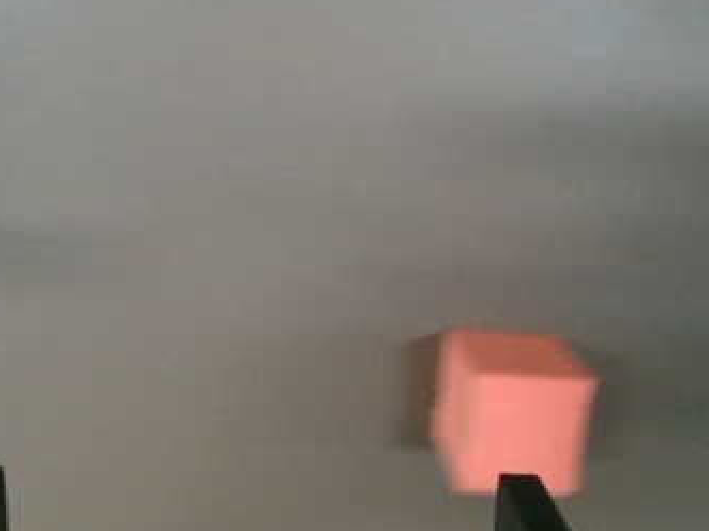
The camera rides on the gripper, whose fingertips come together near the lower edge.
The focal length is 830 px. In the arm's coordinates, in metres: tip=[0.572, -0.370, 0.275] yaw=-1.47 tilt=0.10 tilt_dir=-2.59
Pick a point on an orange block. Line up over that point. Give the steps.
Orange block: pixel (515, 390)
Going straight down, the gripper lands at: (262, 232)
Offset right in the picture ~ 0.121 m
Offset up in the picture ~ -0.072 m
Picture right, in the arm's axes = (cos(yaw), sin(yaw)) = (cos(-1.47), sin(-1.47)) = (0.101, -0.995)
Picture up, in the arm's axes = (-sin(yaw), cos(yaw)) = (0.995, 0.101)
Move = offset right * picture right + offset up * picture up = 0.121 * (0.101, -0.995) + (-0.072) * (0.995, 0.101) = (-0.059, -0.128) m
Goal = tip + move = (0.572, -0.370) + (-0.059, -0.128) = (0.513, -0.498) m
Length of the move = sqrt((-0.059)**2 + (-0.128)**2) = 0.141 m
Already lined up (within 0.02 m)? 0.141 >= 0.02, so no
